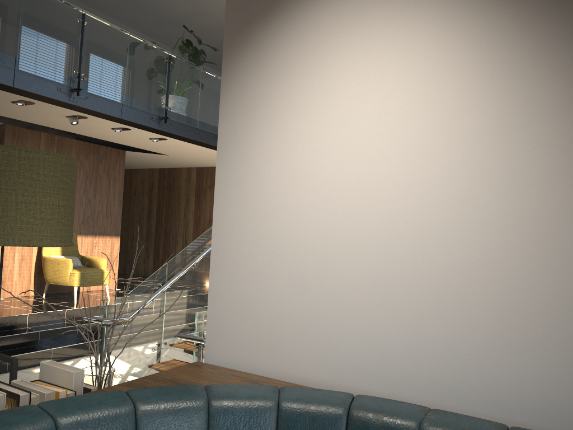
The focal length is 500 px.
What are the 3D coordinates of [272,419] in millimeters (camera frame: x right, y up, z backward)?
(-33, -477, -1199)

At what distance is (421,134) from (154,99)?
6447mm

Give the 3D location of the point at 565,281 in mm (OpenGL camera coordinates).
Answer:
(645, -138, -1148)

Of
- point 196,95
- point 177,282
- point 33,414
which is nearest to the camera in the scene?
point 33,414

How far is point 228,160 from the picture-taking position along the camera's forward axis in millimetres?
1660

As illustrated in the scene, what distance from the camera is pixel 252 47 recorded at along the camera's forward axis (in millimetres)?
1634

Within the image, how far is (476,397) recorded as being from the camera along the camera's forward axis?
4.04ft

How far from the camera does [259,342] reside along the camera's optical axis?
1560 mm

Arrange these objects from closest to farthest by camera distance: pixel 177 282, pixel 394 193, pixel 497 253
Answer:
pixel 497 253 < pixel 394 193 < pixel 177 282

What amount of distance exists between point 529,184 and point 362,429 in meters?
0.71

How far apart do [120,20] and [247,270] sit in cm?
1109

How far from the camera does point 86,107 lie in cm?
626

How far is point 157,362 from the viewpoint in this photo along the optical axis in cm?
521

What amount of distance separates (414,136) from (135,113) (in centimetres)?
625

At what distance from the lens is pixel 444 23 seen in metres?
1.32

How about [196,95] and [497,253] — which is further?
[196,95]

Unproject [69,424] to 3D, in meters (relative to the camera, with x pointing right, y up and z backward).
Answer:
(-0.45, -0.42, -1.04)

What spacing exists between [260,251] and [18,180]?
76 cm

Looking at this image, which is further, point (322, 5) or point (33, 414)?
point (322, 5)

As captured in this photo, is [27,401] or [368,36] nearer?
[27,401]

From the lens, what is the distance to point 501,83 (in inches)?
48.9

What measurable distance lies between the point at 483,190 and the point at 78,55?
19.8ft

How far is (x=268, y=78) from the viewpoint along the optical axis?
1.60 m
